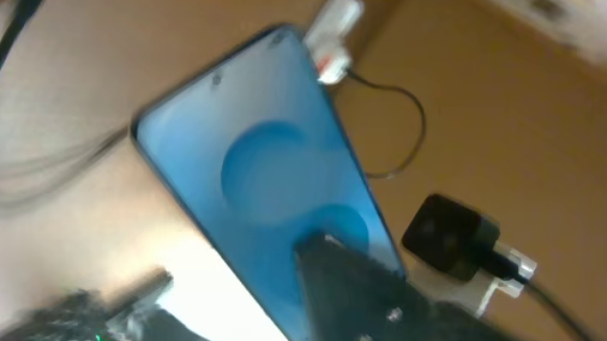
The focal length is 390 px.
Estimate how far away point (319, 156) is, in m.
0.169
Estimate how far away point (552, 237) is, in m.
0.777
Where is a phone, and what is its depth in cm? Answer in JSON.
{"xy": [241, 142], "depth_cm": 15.2}
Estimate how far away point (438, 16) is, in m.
0.824
